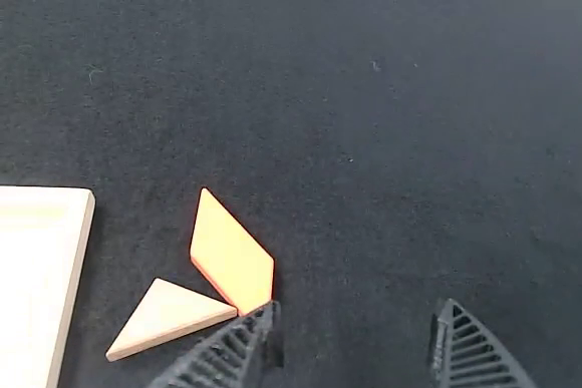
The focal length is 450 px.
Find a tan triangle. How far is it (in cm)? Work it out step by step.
Pixel: (166, 317)
Edges: (152, 282), (173, 339)
Size in the image = √((173 - 152)² + (339 - 282)²) = 61 px
True size ≈ 2.4 cm
Depth = focal length · true size / size in the image = 450 · 2.4 / 61 = 17.7 cm
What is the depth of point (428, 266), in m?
0.197
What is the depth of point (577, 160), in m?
0.236
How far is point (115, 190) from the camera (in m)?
0.199
